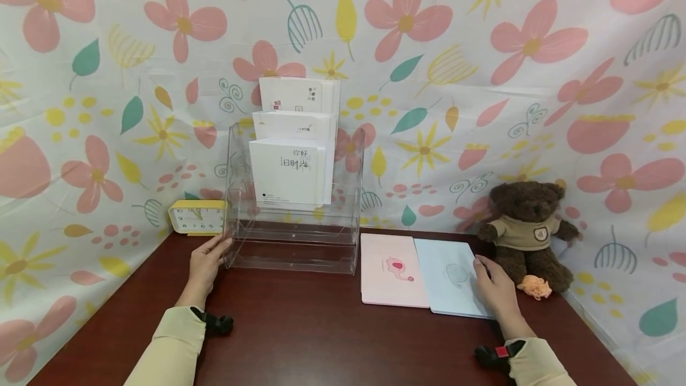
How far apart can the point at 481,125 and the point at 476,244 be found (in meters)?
0.365

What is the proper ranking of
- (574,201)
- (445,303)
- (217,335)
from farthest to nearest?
1. (574,201)
2. (445,303)
3. (217,335)

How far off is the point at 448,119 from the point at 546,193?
1.005ft

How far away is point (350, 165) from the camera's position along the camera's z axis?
670 millimetres

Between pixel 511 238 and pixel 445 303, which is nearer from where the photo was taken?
pixel 445 303

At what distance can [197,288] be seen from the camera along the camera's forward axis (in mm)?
490

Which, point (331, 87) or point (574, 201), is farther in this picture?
point (574, 201)

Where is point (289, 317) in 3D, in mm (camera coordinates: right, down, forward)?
(-87, 276, 507)

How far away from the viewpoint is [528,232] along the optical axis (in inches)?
24.44

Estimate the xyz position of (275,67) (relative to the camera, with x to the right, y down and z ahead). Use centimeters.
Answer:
(-12.1, -29.0, 52.7)

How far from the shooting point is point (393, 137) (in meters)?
0.594

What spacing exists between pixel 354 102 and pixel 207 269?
495 millimetres

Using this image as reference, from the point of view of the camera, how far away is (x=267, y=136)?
532 mm

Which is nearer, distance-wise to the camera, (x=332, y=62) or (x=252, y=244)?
(x=332, y=62)

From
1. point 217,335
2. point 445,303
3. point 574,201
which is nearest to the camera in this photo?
point 217,335

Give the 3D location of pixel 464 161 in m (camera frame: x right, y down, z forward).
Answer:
(0.301, -0.081, 0.583)

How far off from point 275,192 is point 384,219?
13.50 inches

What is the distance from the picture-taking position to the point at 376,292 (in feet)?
1.838

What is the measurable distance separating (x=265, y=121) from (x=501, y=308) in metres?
0.608

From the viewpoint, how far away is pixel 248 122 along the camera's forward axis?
24.36 inches

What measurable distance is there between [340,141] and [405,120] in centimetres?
15.6

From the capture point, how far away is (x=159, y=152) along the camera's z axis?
0.597 m

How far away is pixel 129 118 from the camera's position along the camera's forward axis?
0.505m
